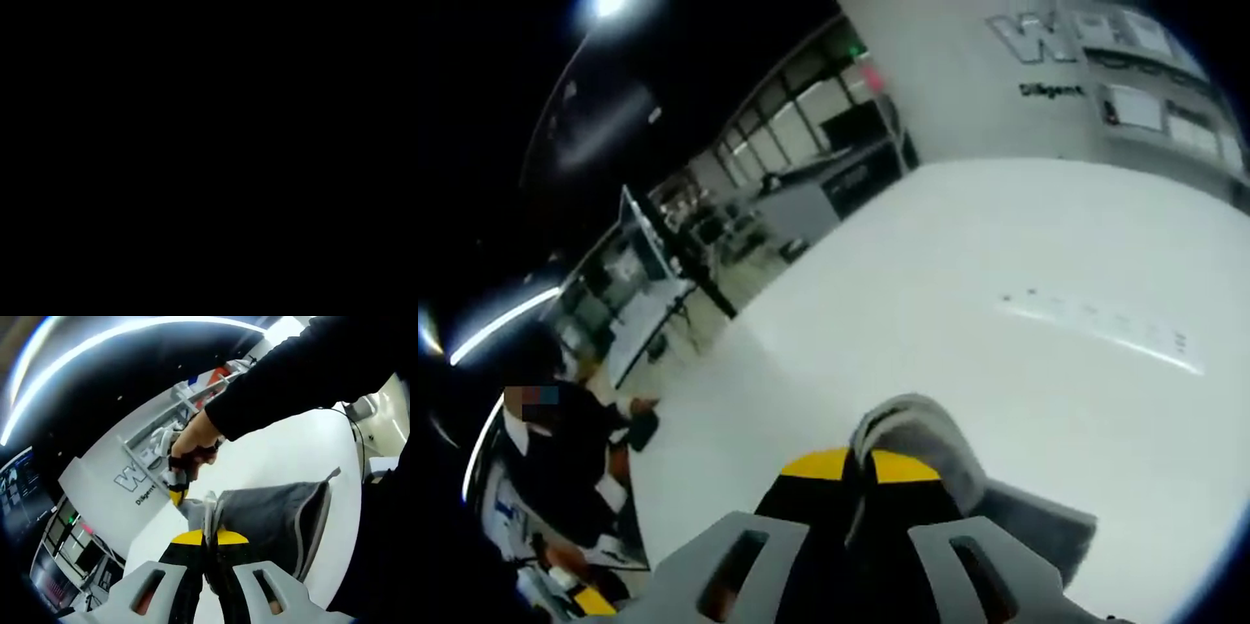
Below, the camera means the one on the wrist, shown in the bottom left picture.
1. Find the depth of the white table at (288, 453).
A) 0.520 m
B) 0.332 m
B) 0.332 m
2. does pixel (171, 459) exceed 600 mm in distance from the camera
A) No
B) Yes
A) No
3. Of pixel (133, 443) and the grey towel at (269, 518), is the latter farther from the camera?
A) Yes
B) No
B) No
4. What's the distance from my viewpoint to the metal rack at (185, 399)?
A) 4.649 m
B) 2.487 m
B) 2.487 m
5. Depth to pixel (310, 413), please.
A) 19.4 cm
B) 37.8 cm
B) 37.8 cm
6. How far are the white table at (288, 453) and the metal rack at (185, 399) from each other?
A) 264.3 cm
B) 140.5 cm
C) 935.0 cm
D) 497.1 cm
A) 264.3 cm
